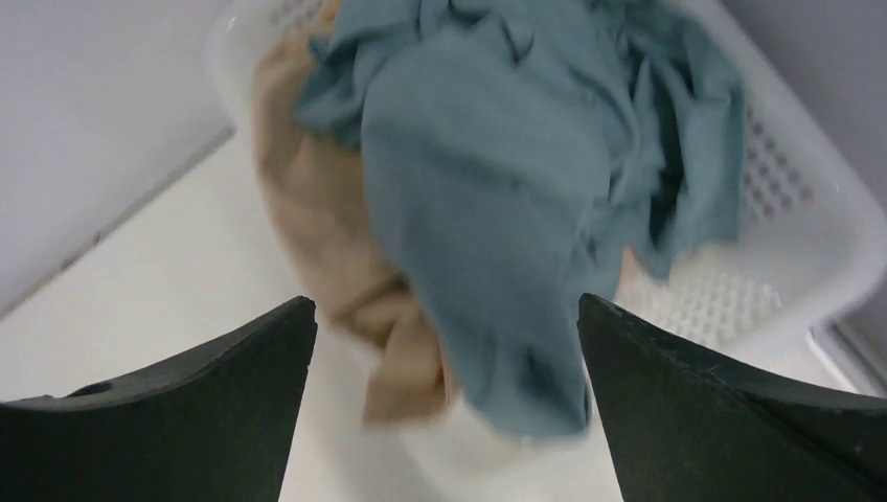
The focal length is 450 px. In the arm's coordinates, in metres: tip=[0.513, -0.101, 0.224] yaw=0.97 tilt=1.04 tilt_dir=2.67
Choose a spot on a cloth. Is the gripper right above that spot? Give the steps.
Cloth: at (540, 115)
Where the gripper would land: (476, 308)
Offset right in the image ≈ 0.033 m
Offset up in the image ≈ 0.101 m
Image right, in the arm's axes = (cos(yaw), sin(yaw)) = (cos(0.97), sin(0.97)) = (0.565, 0.825)
Image up, in the arm's axes = (-sin(yaw), cos(yaw)) = (-0.825, 0.565)
Move = offset right × image right + offset up × image up = 0.033 × (0.565, 0.825) + 0.101 × (-0.825, 0.565) = (-0.065, 0.084) m
New position = tip + move = (0.513, -0.101) + (-0.065, 0.084) = (0.448, -0.017) m
Length of the move = √((-0.065)² + 0.084²) = 0.106 m
Lined up (within 0.02 m)? 0.106 ≥ 0.02, so no
